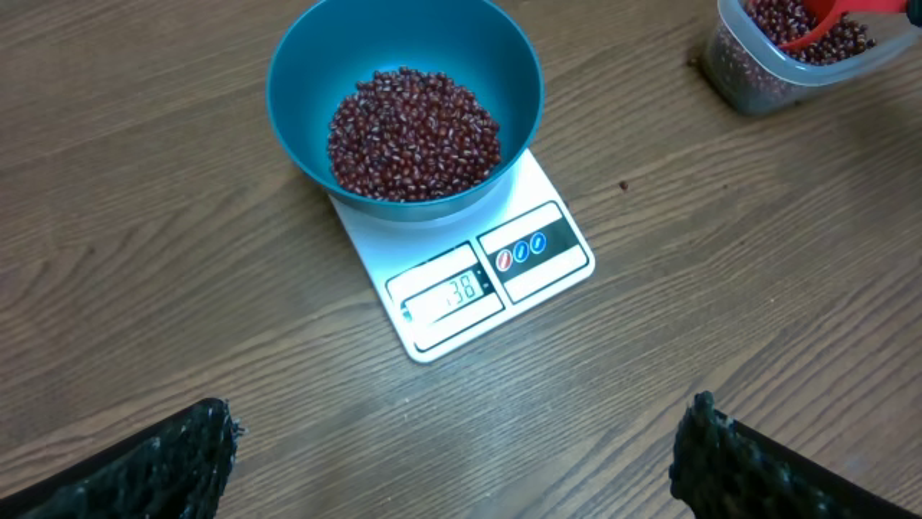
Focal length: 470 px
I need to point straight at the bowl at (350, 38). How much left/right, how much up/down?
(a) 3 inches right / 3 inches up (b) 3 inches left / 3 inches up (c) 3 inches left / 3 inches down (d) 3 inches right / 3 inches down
(b)

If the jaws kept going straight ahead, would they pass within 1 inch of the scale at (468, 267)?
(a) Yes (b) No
(b)

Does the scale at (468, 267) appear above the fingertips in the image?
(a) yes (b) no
(a)

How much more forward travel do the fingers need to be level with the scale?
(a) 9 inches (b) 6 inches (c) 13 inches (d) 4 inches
(a)

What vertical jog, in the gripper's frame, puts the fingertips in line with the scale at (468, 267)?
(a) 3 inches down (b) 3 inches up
(a)

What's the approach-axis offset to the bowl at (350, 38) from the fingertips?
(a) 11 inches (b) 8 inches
(a)

